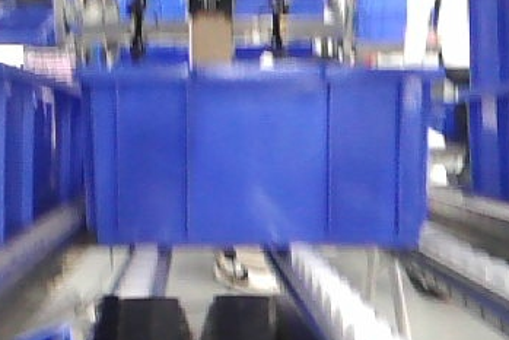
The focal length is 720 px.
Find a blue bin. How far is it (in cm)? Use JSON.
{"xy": [226, 153], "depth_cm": 69.1}
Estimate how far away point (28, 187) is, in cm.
69.8
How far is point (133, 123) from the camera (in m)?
0.67
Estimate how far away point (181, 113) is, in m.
0.69
